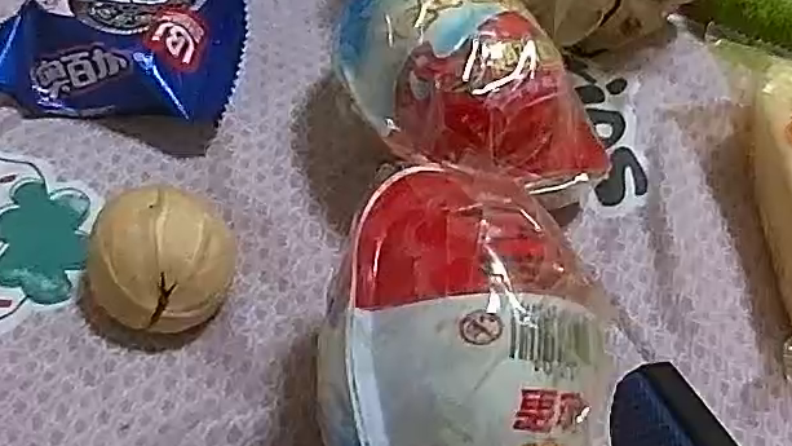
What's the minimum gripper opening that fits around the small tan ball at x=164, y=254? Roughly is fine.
32 mm
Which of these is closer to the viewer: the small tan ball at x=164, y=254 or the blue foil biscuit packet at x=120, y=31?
The small tan ball
